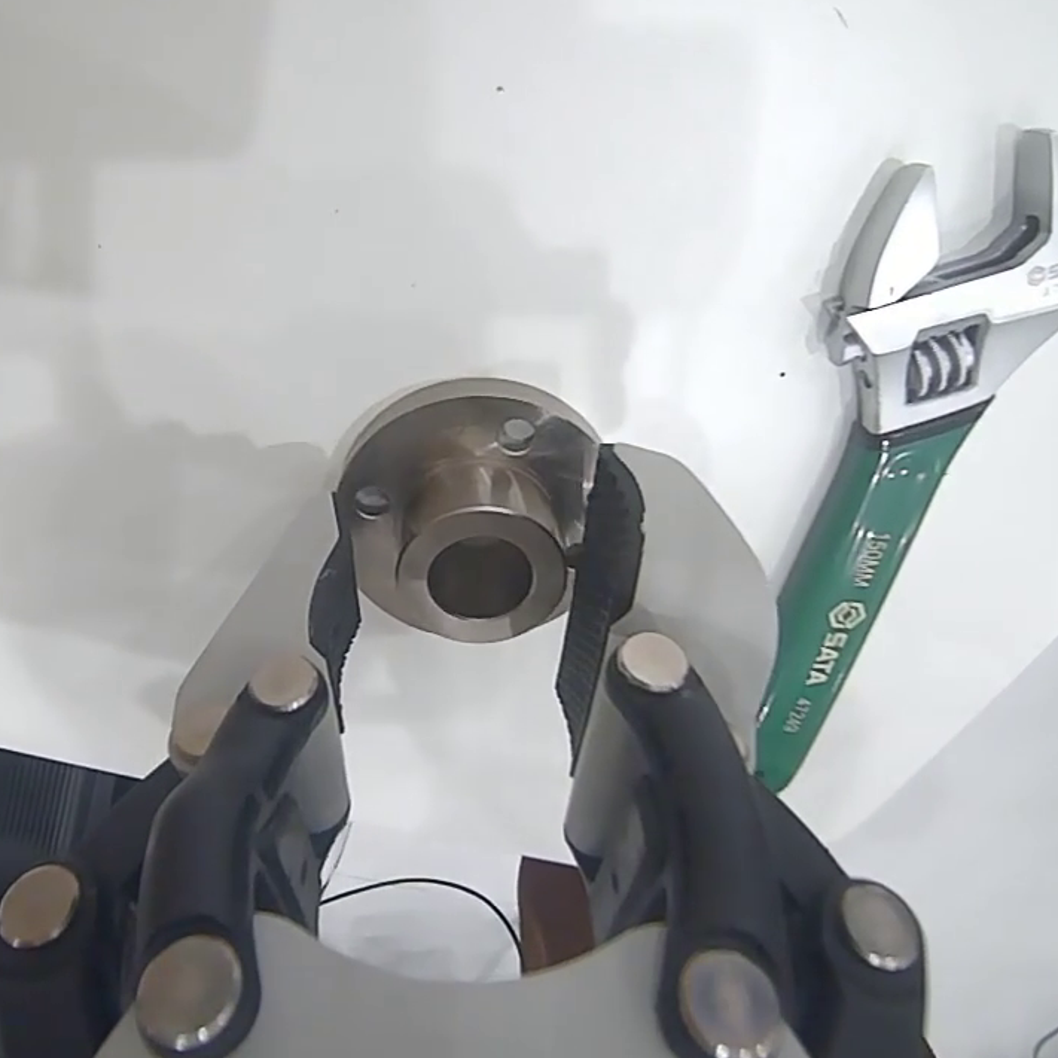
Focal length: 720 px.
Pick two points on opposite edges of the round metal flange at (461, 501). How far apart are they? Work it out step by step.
Real size ≈ 4.6 cm
Endpoints: (436, 632), (486, 380)
Size in the image = √((486 - 436)² + (632 - 380)²) = 257 px
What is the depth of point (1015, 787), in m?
1.187
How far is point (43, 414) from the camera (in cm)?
13.4
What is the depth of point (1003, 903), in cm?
137.5
